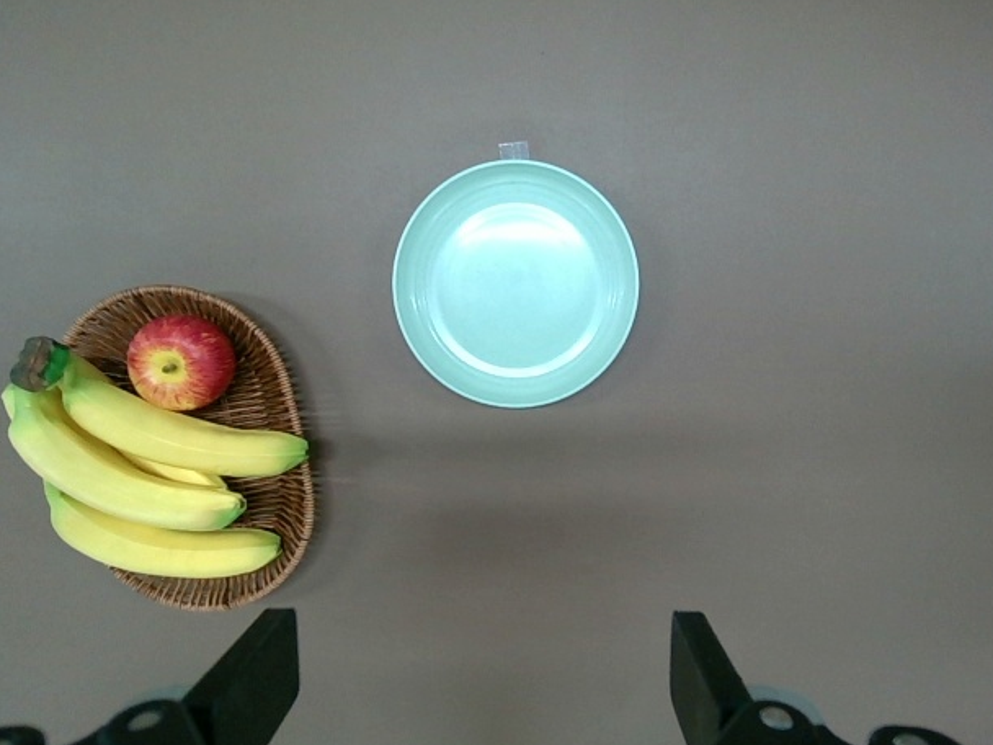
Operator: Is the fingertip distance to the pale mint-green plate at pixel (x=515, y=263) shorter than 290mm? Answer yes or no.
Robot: no
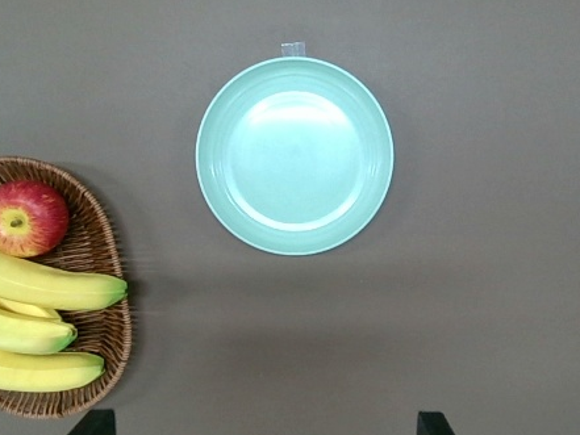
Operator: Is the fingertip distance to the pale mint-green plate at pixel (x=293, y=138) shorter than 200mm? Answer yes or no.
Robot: no
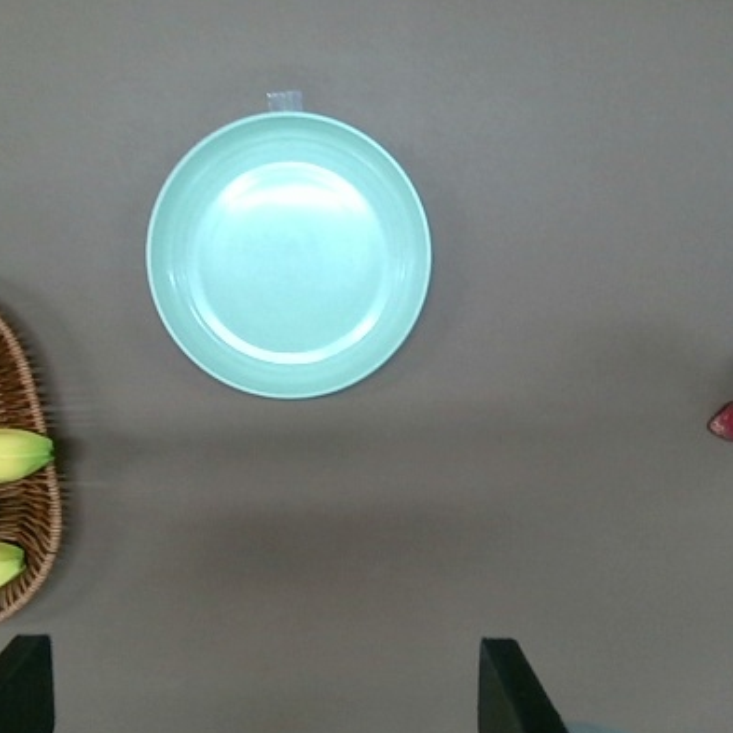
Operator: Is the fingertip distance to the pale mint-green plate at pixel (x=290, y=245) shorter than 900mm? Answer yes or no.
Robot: yes
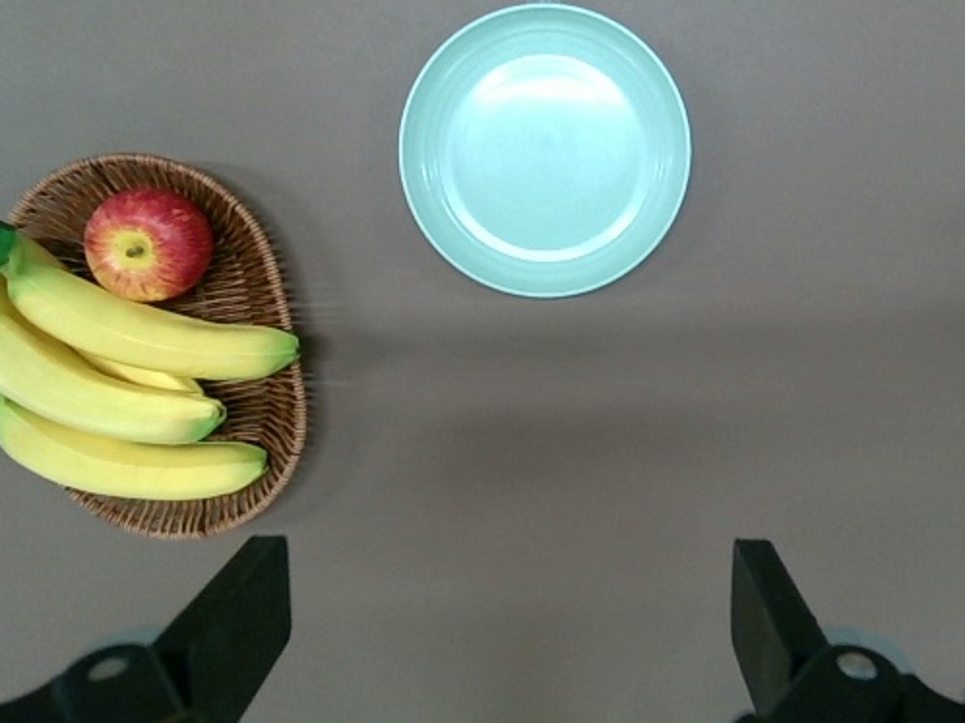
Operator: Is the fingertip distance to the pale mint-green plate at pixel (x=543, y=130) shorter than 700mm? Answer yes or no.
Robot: yes
